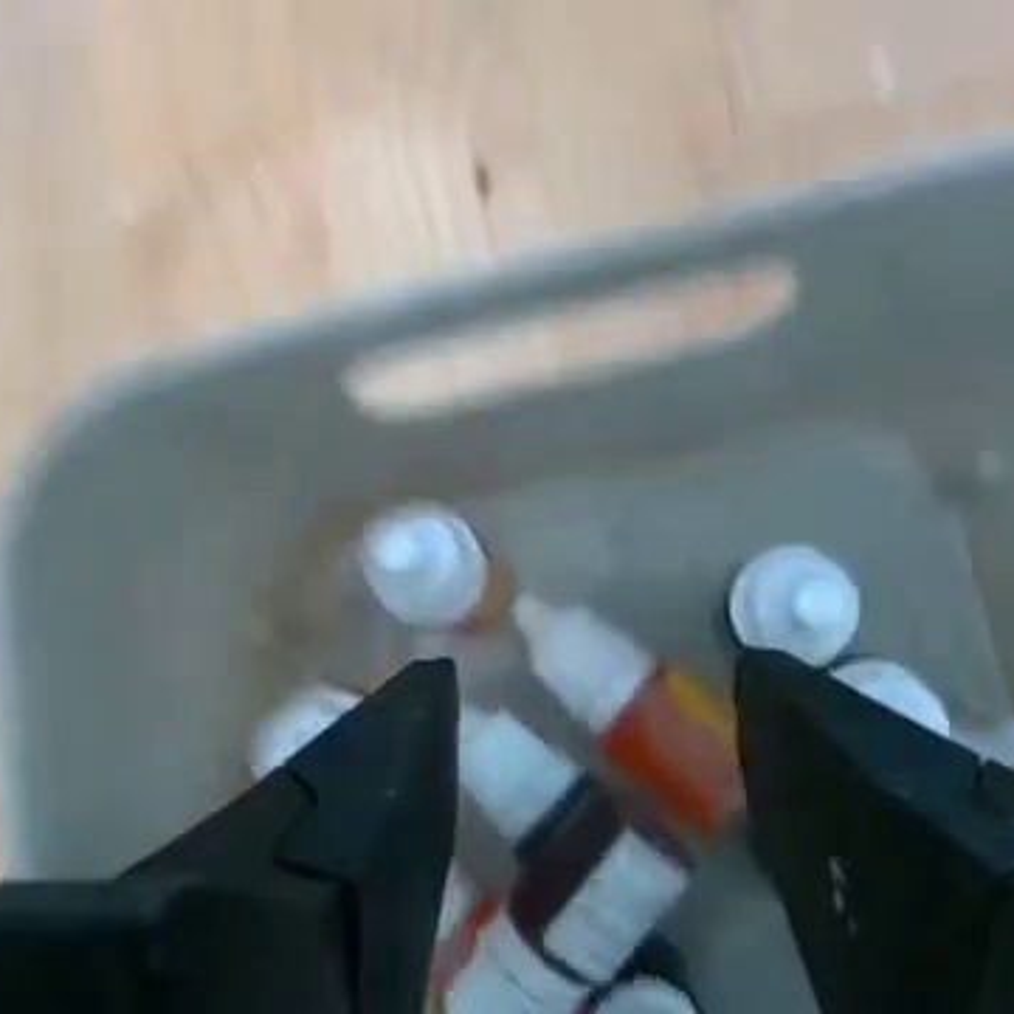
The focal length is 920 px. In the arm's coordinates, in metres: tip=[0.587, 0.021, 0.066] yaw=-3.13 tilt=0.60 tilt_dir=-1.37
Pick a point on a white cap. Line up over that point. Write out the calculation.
White cap: pixel (590, 660)
Where the gripper would land: (600, 694)
Gap right in the image ≈ -0.002 m
Gap up in the image ≈ 0.005 m
Image right, in the arm's axes = (cos(yaw), sin(yaw)) = (cos(-3.13), sin(-3.13)) = (-1.000, -0.012)
Image up, in the arm's axes = (-sin(yaw), cos(yaw)) = (0.012, -1.000)
Move = gap right * image right + gap up * image up = -0.002 * (-1.000, -0.012) + 0.005 * (0.012, -1.000) = (0.002, -0.005) m
New position = tip + move = (0.587, 0.021) + (0.002, -0.005) = (0.589, 0.016) m
Length of the move = sqrt(0.002^2 + (-0.005)^2) = 0.005 m
Already lined up (within 0.02 m)? 0.005 < 0.02, so yes
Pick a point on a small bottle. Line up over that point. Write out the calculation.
Small bottle: pixel (657, 719)
Where the gripper would land: (600, 694)
Gap right in the image ≈ 0.009 m
Gap up in the image ≈ -0.004 m
Image right, in the arm's axes = (cos(yaw), sin(yaw)) = (cos(-3.13), sin(-3.13)) = (-1.000, -0.012)
Image up, in the arm's axes = (-sin(yaw), cos(yaw)) = (0.012, -1.000)
Move = gap right * image right + gap up * image up = 0.009 * (-1.000, -0.012) + (-0.004) * (0.012, -1.000) = (-0.009, 0.004) m
New position = tip + move = (0.587, 0.021) + (-0.009, 0.004) = (0.578, 0.025) m
Length of the move = sqrt((-0.009)^2 + 0.004^2) = 0.010 m
Already lined up (within 0.02 m)? 0.010 < 0.02, so yes
